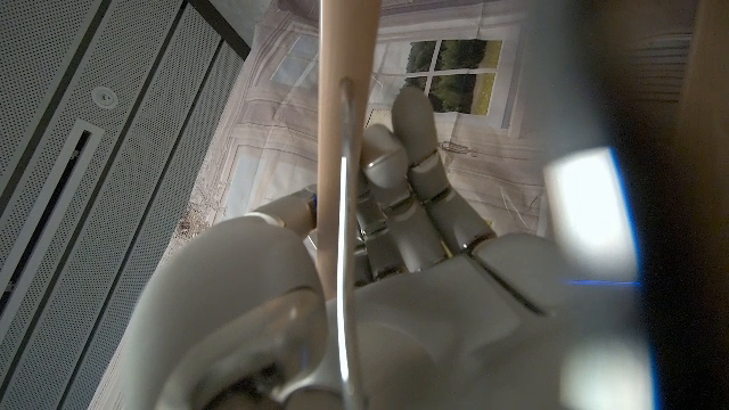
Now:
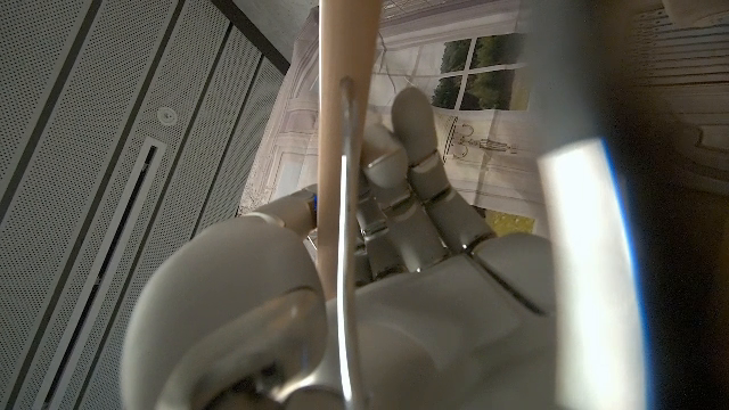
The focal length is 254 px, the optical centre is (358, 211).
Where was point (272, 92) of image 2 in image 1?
[230, 80]
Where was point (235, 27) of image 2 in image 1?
[190, 6]
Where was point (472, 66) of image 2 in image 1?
[436, 68]
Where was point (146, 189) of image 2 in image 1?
[76, 180]
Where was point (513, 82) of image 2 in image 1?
[474, 86]
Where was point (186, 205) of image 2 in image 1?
[129, 198]
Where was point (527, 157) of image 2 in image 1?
[487, 161]
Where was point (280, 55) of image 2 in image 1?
[241, 40]
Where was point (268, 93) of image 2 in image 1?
[225, 81]
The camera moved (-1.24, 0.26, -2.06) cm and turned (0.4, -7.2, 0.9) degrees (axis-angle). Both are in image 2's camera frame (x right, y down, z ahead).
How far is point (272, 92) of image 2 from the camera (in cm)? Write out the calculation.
Match in image 1: (230, 80)
Lens distortion: small, but non-square pixels can throw off triangulation
Depth by eye ≈ 151.4 cm
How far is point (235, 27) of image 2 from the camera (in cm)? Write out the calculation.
Match in image 1: (190, 6)
Lens distortion: small, but non-square pixels can throw off triangulation
Depth by eye ≈ 125.9 cm
